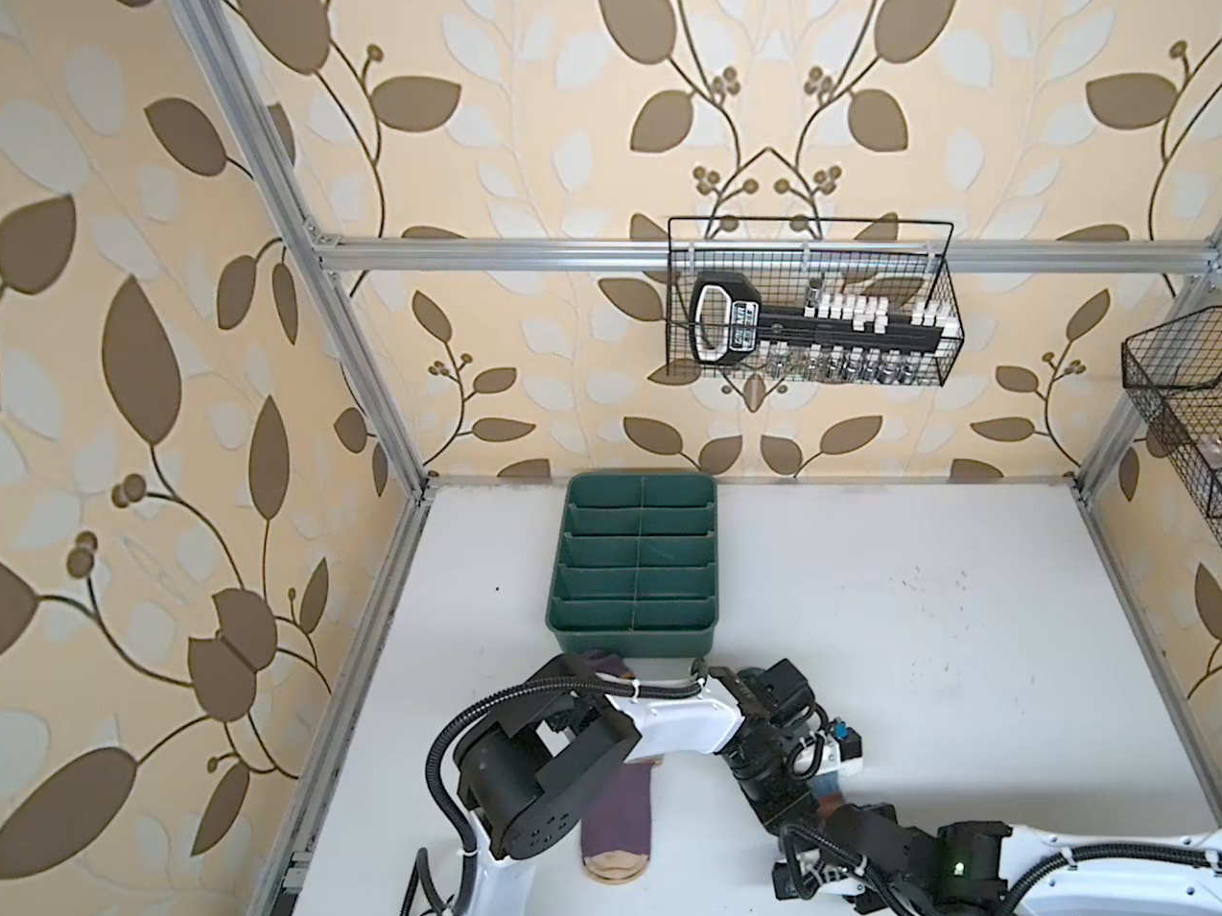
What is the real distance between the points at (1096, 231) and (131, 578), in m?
1.167
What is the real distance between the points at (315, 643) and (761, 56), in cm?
92.1
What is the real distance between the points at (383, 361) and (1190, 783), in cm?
126.9
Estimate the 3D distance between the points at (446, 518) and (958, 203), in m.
0.905
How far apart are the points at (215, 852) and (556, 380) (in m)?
0.748
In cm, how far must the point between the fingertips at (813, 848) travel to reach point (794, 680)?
22.2
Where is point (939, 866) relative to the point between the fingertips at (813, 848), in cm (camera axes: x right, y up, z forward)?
7.8, 7.3, -21.3
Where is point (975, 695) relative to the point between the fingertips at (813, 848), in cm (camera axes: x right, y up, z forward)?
24.3, 15.1, 14.1
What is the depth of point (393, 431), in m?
1.164
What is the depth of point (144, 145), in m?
0.700
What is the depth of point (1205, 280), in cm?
93.6
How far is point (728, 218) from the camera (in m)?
0.914
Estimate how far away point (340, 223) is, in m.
0.925
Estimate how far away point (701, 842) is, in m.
0.838
